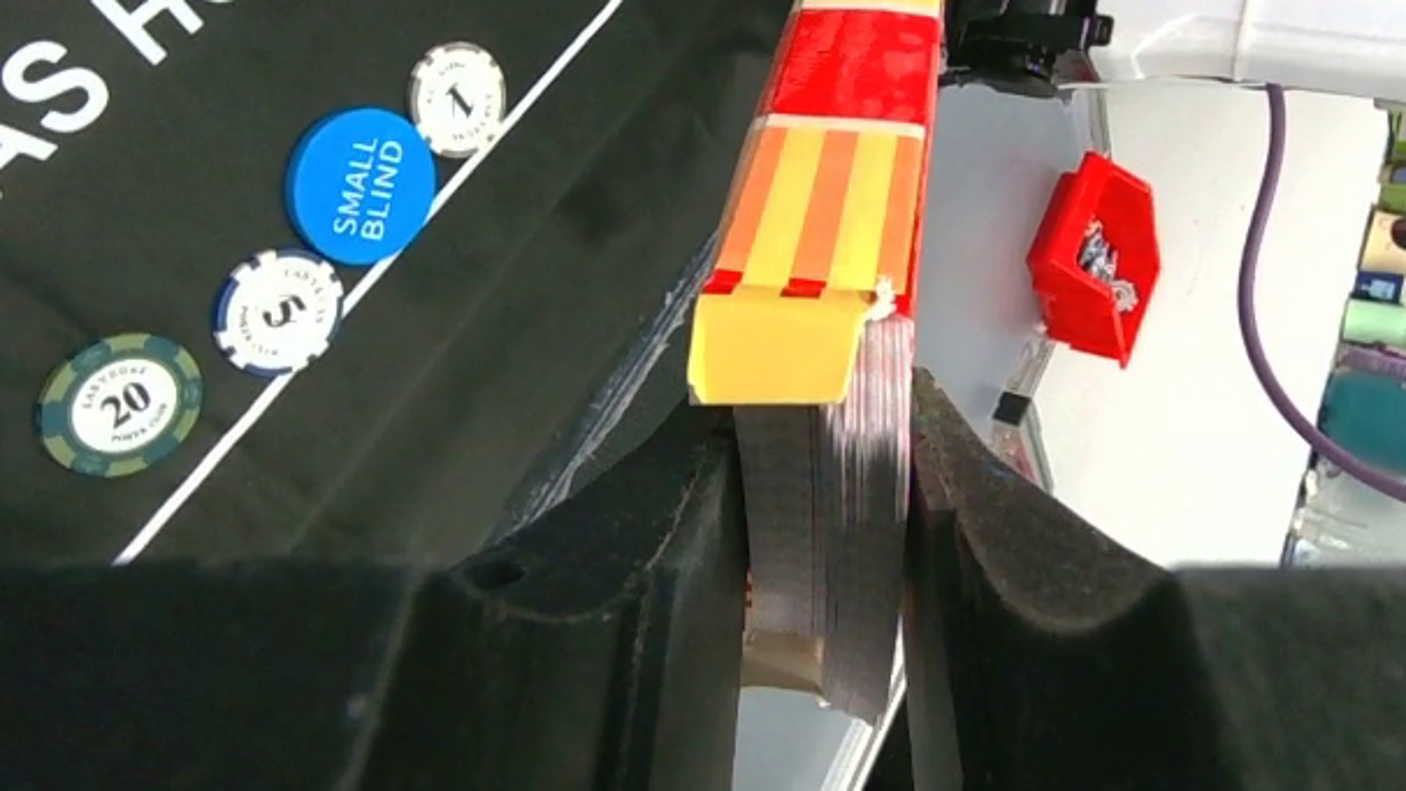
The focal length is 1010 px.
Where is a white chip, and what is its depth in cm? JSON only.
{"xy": [460, 75], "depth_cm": 34.5}
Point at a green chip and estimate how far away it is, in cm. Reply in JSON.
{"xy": [126, 388], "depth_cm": 27.1}
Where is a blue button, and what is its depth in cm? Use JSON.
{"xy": [358, 172], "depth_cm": 31.6}
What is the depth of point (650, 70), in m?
0.430
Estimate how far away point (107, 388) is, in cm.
26.7
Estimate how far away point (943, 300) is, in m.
0.753
